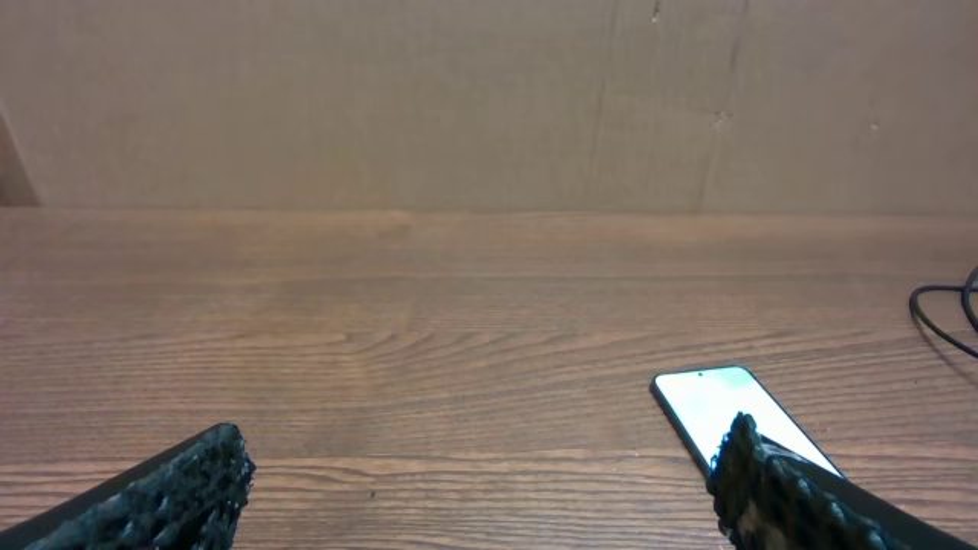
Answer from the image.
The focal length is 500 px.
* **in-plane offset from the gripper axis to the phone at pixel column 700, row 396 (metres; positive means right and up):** [0.144, -0.151]
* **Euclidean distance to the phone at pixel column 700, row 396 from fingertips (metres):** 0.287
